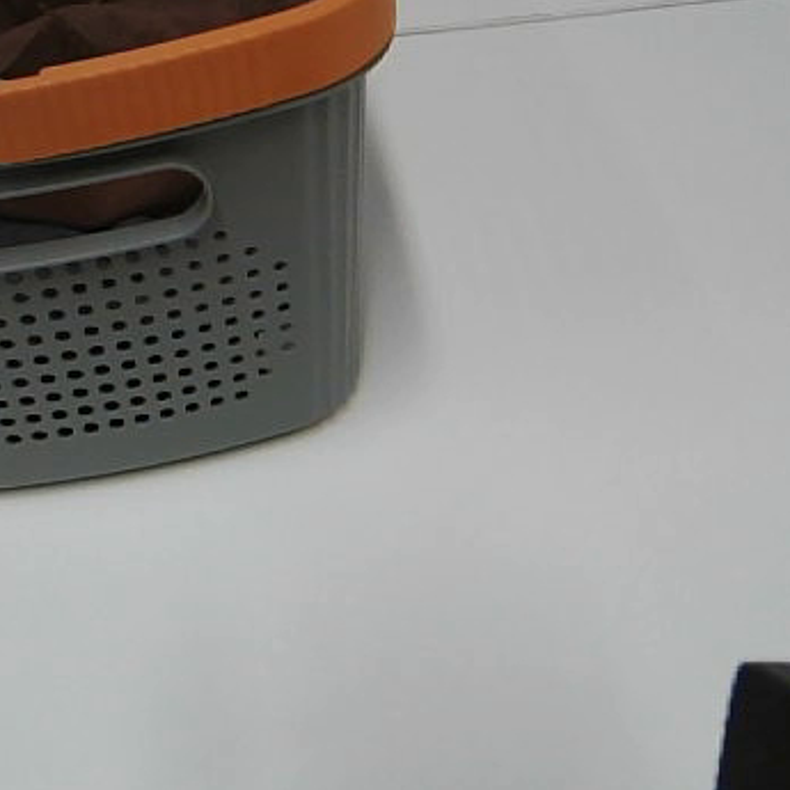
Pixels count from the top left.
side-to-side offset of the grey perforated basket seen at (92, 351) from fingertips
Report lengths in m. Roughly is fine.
Left: 0.06 m
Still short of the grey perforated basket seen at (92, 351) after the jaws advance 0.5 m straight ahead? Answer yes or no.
No
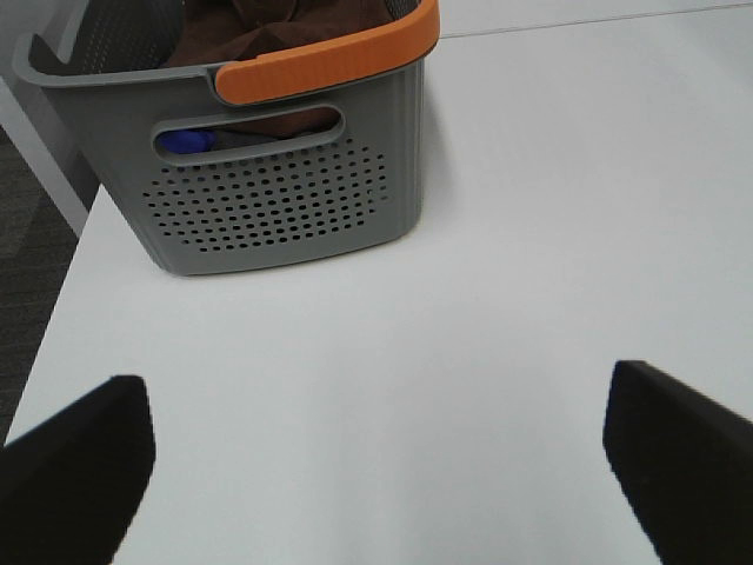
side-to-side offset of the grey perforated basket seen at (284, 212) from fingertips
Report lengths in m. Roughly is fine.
Left: 0.06 m
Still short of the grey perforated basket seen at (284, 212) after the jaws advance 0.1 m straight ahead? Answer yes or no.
Yes
